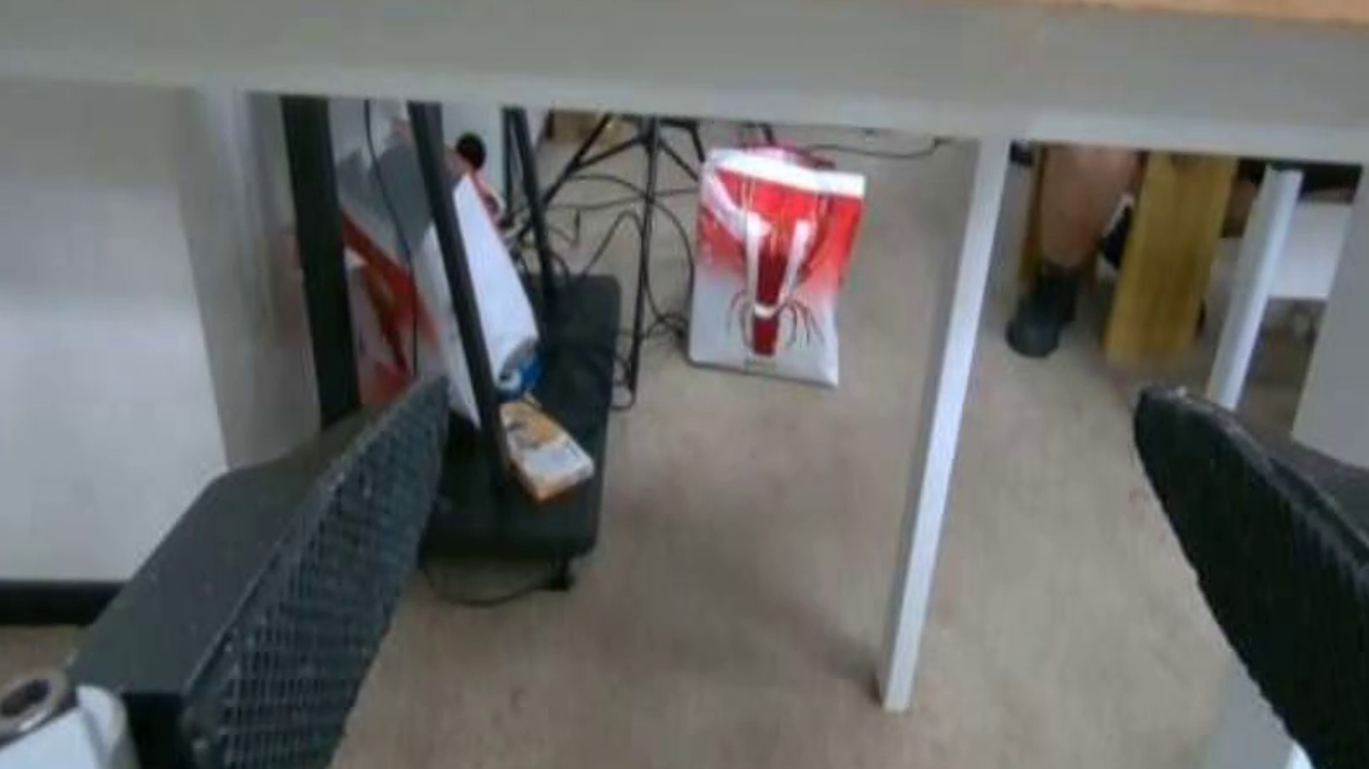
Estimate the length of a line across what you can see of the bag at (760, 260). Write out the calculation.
True span: about 26.8 cm
Edges: (697, 251), (844, 272)
Span in the image = sqrt((844 - 697)^2 + (272 - 251)^2) = 148 px
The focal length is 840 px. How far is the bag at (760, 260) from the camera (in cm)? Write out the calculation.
Depth = focal length * true span / span in the image = 840 * 26.8 / 148 = 152.1 cm
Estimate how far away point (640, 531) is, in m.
1.222
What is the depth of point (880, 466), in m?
1.390
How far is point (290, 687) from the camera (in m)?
0.075
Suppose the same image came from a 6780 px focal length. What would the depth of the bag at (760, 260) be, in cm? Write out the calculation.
Depth = focal length * true span / span in the image = 6780 * 26.8 / 148 = 1227.7 cm
